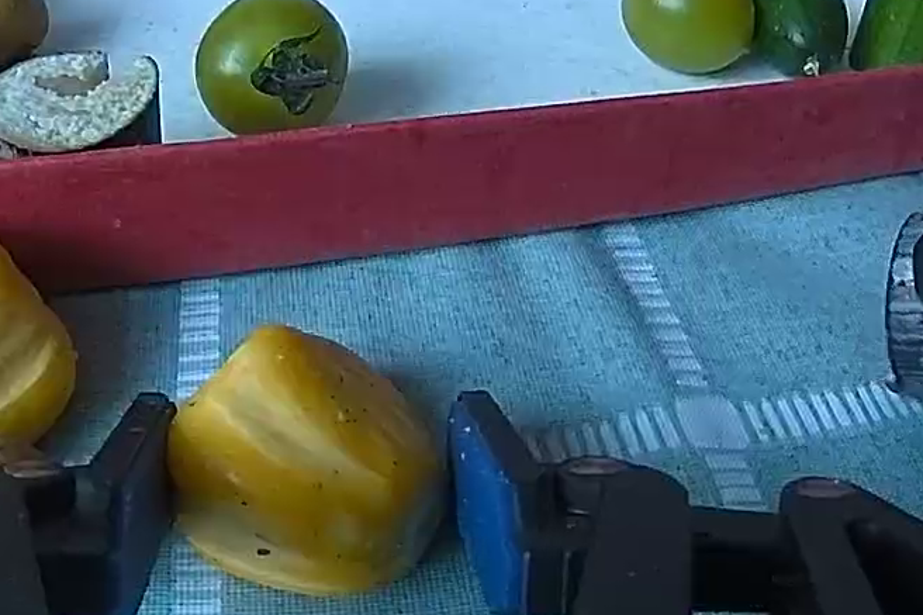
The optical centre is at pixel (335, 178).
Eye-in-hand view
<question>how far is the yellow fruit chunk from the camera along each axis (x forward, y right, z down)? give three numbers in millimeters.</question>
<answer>(131, -1, 38)</answer>
